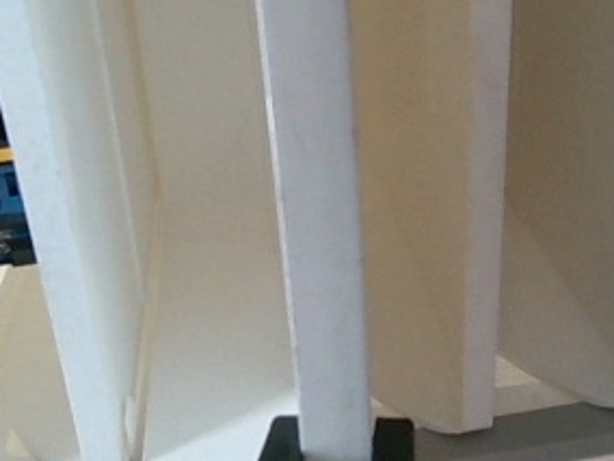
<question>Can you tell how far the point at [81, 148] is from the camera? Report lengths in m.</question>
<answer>around 0.268 m</answer>
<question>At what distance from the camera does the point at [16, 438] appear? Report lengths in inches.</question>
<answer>around 13.0 in</answer>
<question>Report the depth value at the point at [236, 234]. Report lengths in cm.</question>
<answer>around 46.0 cm</answer>
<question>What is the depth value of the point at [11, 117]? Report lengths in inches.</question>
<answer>around 9.2 in</answer>
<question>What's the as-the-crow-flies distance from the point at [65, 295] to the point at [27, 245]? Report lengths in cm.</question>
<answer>around 2.0 cm</answer>
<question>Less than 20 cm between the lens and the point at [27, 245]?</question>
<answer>no</answer>
